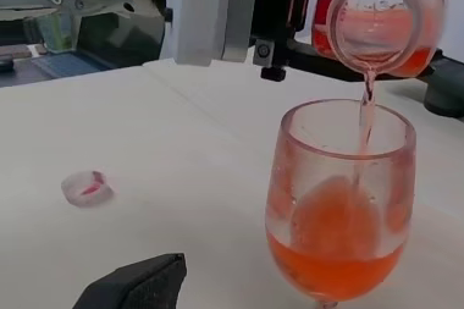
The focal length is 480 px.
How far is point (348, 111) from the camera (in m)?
0.230
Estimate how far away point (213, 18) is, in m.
0.173
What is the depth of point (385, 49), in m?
0.196
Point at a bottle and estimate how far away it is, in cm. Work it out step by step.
Pixel: (380, 16)
Edges: (316, 9), (441, 34)
Apparent span = √((441 - 316)² + (34 - 9)²) = 127 px
Actual span ≈ 5.4 cm
Distance = focal length · actual span / apparent span = 480 · 5.4 / 127 = 20.4 cm
